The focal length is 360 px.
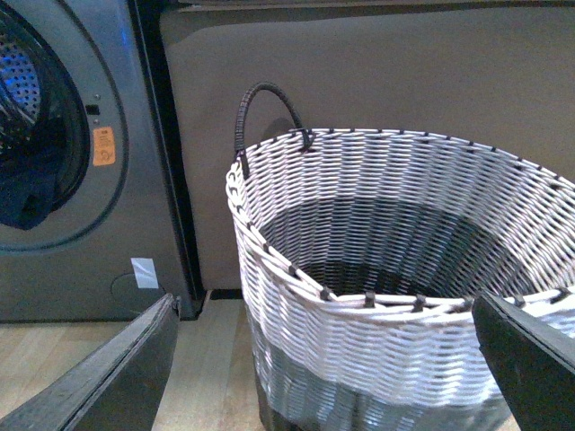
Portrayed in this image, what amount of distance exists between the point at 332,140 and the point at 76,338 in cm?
59.7

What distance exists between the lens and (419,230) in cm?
48.7

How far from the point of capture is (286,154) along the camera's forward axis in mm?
430

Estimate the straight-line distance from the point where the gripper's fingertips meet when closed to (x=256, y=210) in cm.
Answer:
33.1

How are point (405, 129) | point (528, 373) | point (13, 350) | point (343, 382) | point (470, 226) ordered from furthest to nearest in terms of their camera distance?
point (13, 350), point (470, 226), point (405, 129), point (343, 382), point (528, 373)

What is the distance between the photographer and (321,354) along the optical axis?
259 mm

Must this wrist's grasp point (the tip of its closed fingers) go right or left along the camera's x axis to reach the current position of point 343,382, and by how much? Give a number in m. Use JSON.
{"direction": "right", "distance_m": 0.034}

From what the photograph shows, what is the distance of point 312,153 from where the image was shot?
444 mm

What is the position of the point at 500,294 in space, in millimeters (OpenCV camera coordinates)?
(247, 87, 411)

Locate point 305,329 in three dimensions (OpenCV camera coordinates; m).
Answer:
(0.012, 0.076, 0.248)

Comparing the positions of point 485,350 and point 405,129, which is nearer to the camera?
point 485,350

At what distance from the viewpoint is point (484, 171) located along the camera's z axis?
0.42 metres

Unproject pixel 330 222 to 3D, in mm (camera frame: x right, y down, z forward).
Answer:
(59, 3, 504)

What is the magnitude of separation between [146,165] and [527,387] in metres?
0.49

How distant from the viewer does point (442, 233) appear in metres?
0.48

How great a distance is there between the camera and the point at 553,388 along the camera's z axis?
7.1 centimetres

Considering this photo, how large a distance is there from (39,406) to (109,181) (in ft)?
1.65

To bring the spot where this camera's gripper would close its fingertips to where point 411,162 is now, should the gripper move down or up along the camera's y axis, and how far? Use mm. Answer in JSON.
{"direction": "up", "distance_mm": 94}

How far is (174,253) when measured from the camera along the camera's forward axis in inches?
22.42

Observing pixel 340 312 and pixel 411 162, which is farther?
pixel 411 162

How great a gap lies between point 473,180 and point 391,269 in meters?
0.18

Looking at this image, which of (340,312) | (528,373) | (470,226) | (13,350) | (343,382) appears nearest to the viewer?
(528,373)

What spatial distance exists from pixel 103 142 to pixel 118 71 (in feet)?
0.33

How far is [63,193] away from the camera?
50.1 cm

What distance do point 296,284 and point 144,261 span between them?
41.8 cm

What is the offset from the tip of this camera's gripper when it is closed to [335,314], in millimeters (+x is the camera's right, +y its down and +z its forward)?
(22, 36, 120)

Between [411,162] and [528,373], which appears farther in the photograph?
[411,162]
